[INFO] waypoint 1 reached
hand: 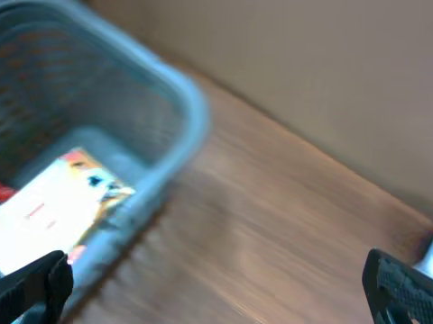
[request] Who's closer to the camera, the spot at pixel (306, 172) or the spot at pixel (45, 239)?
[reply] the spot at pixel (45, 239)
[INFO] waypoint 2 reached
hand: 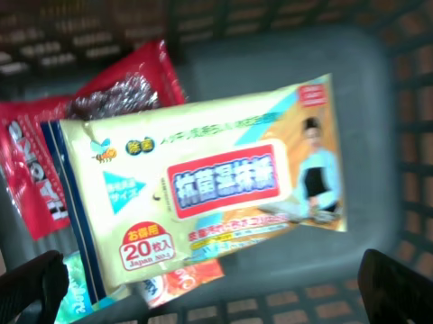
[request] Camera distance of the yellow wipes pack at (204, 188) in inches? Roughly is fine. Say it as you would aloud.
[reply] nine inches
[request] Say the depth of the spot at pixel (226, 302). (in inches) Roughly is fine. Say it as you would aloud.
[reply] eleven inches
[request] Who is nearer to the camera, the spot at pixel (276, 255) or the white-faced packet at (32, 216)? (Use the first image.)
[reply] the white-faced packet at (32, 216)
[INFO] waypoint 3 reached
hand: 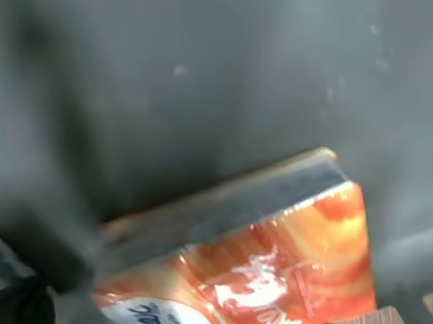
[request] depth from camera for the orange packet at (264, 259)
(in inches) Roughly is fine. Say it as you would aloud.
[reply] four inches
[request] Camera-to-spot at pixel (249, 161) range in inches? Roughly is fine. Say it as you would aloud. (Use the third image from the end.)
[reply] twenty-five inches
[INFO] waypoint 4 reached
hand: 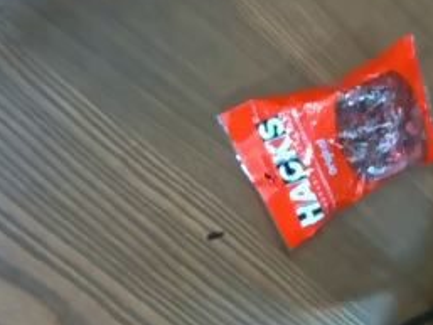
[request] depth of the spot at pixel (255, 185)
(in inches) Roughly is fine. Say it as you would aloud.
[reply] seventeen inches
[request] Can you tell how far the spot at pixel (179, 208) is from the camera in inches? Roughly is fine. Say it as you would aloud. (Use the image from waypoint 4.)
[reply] sixteen inches
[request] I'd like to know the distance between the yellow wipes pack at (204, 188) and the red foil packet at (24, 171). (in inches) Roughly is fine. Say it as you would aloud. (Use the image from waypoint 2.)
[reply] six inches
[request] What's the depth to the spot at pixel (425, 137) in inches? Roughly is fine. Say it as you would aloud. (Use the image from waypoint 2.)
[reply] nine inches
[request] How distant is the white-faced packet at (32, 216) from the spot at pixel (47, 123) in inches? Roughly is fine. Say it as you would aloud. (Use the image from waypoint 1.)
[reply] six inches
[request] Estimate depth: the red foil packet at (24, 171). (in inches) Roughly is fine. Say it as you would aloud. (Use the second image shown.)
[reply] nine inches
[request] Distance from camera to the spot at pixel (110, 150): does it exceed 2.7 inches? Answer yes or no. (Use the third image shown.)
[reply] yes
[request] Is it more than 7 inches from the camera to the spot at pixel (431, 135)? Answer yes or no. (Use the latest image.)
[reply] yes
